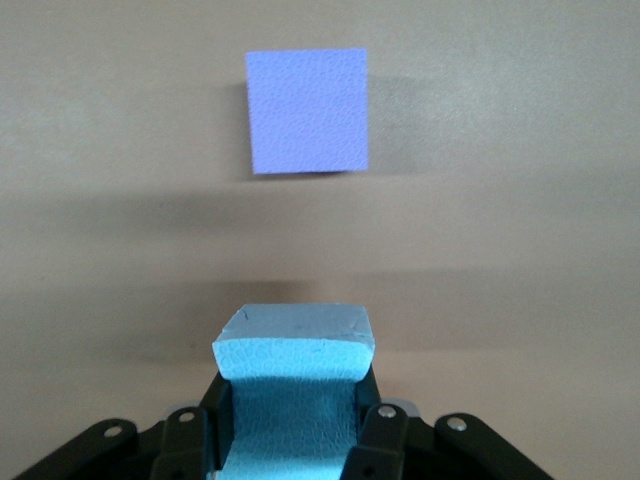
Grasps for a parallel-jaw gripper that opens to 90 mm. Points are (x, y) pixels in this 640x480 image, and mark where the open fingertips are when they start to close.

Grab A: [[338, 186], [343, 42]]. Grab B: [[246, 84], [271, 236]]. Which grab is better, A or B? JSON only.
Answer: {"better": "A", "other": "finger_hits_object"}

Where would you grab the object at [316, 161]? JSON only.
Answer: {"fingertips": [[239, 120], [379, 115]]}

